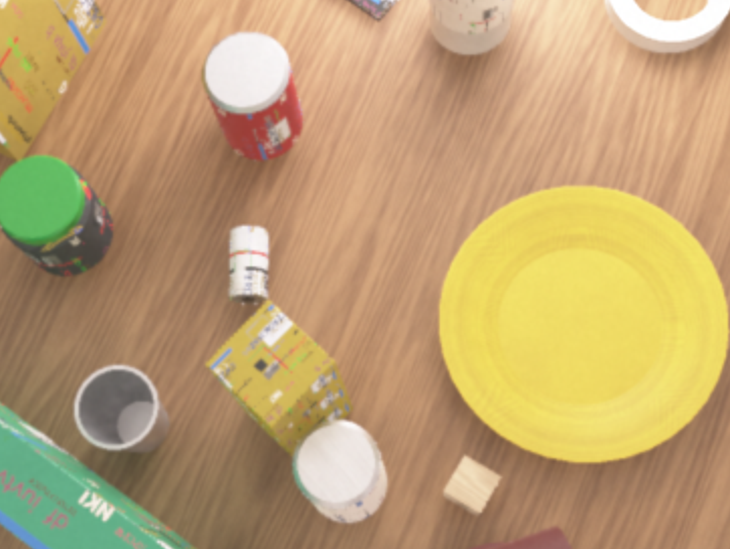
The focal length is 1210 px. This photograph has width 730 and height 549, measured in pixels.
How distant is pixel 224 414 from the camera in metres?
1.04

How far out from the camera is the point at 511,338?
3.407ft

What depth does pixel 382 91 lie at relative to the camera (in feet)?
3.66

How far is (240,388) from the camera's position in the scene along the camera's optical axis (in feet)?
2.80

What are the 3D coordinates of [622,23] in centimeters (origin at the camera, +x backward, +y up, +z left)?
(-110.2, 22.4, -23.0)

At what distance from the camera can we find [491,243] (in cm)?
105.1

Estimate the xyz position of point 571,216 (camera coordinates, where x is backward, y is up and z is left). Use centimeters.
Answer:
(-105.7, 4.9, -17.9)

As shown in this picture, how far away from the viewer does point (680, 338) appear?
1025 mm

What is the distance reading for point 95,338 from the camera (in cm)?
106.5

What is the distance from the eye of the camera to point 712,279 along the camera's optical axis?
1025 mm

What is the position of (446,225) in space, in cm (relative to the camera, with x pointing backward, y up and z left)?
(-107.6, 4.3, -7.2)

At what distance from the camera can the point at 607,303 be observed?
3.419ft
